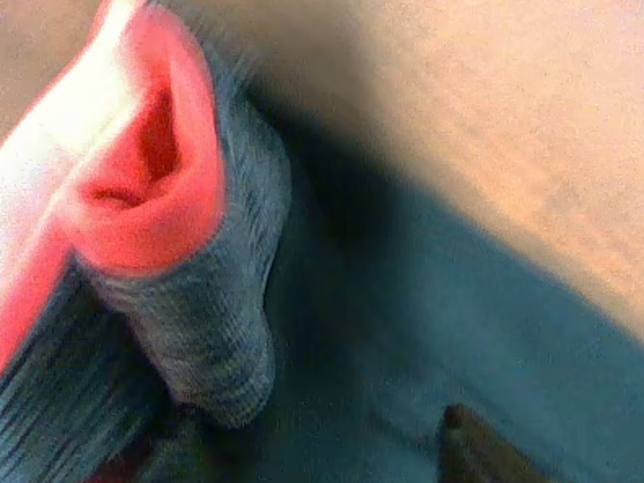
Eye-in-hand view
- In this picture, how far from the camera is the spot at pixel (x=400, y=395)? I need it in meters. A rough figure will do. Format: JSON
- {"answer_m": 0.19}
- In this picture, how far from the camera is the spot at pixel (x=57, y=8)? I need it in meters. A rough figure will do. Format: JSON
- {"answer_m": 0.16}
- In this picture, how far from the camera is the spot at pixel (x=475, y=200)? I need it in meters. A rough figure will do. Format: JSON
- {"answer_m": 0.22}
